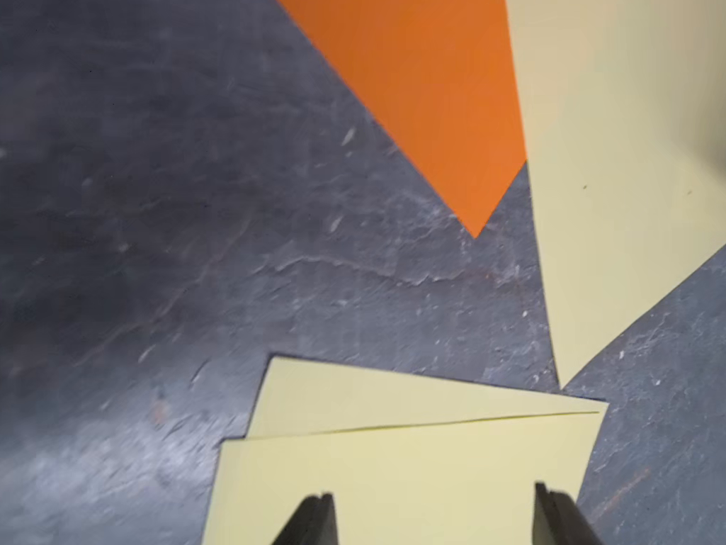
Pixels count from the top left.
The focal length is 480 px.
The spot at pixel (x=26, y=67) is at a depth of 10.6 cm.
A straight line from the spot at pixel (x=239, y=294) to the spot at pixel (x=26, y=67) would be 6.4 cm long.
The z-distance from the camera to the spot at pixel (x=201, y=198) is 12.7 cm.
